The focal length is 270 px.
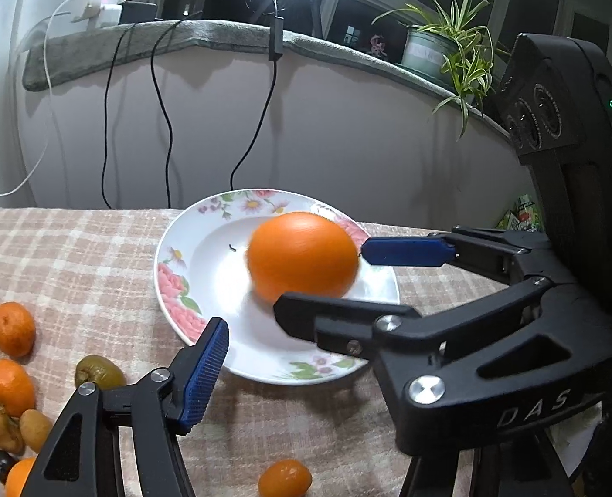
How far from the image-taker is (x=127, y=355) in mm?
133

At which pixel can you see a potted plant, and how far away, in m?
[446,46], 0.343 m

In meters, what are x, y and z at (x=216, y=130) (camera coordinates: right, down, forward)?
(-0.134, -0.180, 0.361)

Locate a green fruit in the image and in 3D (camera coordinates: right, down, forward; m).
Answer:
(97, 370), at (-0.109, 0.064, 0.097)

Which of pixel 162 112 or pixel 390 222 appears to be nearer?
pixel 162 112

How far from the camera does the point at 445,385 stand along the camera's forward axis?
4.6cm

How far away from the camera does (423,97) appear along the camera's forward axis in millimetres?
381

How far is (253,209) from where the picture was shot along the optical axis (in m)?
0.236

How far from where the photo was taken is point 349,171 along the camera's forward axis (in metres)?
0.465

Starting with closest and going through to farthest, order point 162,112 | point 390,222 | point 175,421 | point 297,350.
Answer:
point 175,421 < point 297,350 < point 162,112 < point 390,222

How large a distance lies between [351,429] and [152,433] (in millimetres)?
131

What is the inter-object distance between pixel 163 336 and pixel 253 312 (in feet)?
0.216

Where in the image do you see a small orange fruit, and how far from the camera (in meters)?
[285, 481], 0.093 meters

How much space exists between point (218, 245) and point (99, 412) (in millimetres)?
169

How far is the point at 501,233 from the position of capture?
128 millimetres

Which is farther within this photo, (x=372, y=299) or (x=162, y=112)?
(x=162, y=112)

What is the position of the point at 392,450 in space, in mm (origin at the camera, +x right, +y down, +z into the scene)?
(58, 130, 130)

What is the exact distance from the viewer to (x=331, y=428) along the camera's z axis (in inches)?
5.39

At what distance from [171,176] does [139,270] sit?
0.268m

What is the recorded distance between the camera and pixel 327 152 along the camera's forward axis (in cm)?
42.9

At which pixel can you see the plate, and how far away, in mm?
(171, 268), 161 mm
